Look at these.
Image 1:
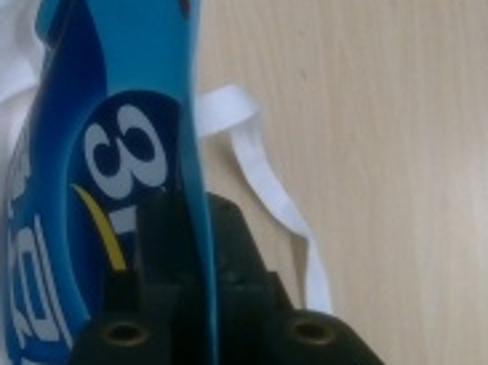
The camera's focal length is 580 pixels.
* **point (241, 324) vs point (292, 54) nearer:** point (241, 324)
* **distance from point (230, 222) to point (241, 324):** 0.022 m
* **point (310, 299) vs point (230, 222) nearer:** point (230, 222)
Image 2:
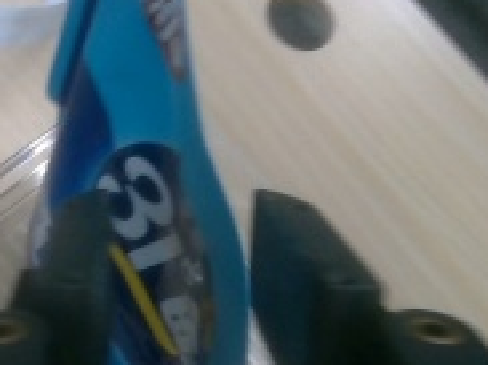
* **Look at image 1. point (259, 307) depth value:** 0.080 m
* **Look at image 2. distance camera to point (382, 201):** 0.405 m
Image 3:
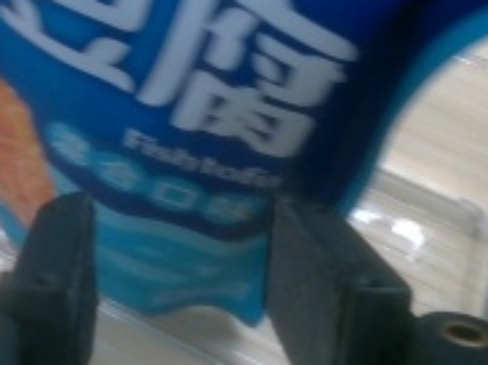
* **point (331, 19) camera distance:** 0.109 m
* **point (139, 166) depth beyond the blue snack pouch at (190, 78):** 0.022 m
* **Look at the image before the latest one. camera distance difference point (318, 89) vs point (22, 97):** 0.077 m
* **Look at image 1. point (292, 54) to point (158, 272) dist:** 0.419 m
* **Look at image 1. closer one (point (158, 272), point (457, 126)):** point (158, 272)
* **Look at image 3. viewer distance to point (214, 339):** 0.240 m
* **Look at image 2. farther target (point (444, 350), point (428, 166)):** point (428, 166)
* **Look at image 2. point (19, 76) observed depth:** 0.338 m
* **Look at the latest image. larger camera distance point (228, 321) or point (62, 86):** point (228, 321)
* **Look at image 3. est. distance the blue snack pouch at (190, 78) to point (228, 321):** 0.146 m
